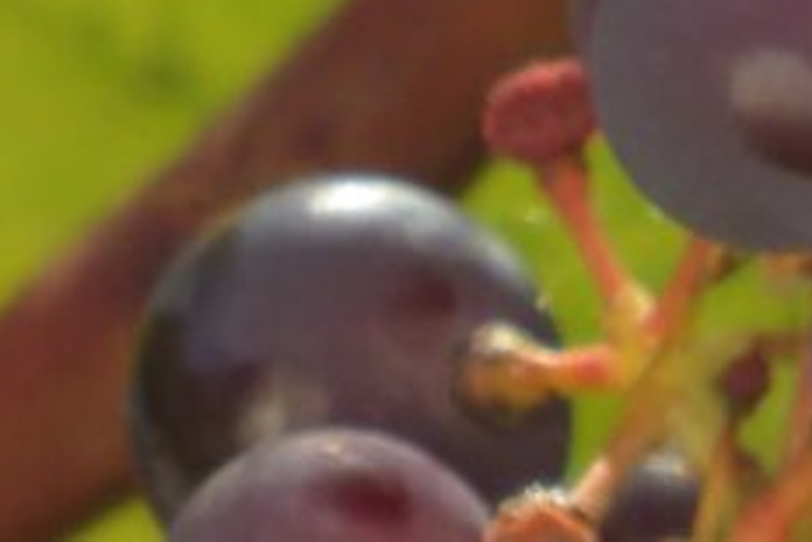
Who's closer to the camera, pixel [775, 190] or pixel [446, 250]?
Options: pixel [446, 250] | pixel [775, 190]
pixel [775, 190]
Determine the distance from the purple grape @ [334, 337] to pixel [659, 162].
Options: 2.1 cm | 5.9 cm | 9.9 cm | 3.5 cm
3.5 cm
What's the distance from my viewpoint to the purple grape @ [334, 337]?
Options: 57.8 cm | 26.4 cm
26.4 cm
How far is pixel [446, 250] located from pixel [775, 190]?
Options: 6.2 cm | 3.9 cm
3.9 cm
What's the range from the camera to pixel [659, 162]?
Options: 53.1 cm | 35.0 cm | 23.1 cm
23.1 cm
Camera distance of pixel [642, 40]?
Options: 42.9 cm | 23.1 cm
23.1 cm
